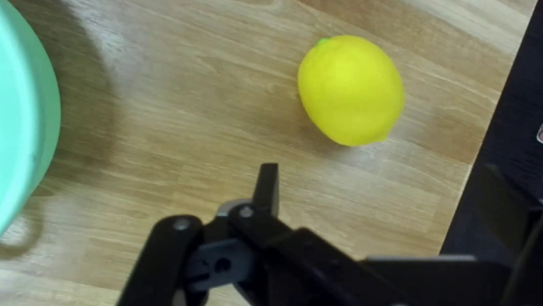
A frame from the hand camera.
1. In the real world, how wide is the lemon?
My estimate is 51mm.
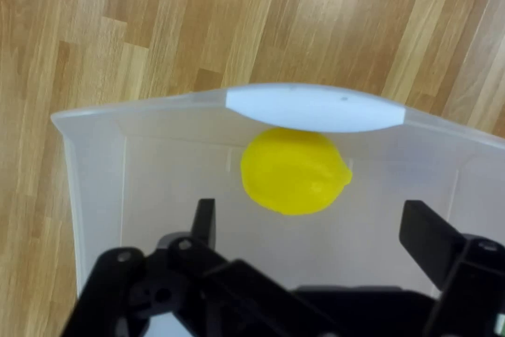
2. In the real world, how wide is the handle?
My estimate is 20mm.
